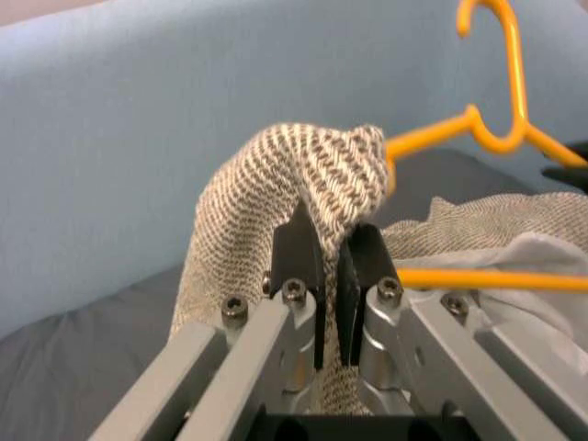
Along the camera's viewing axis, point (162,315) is 21.2 inches out.
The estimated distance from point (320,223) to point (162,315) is 19.9 inches.
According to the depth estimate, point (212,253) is 5.6 inches from the camera.
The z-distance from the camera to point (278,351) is 3.0 inches.
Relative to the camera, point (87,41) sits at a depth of 18.5 inches.
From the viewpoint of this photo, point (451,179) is 25.9 inches away.
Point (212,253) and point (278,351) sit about 2.9 inches from each other.
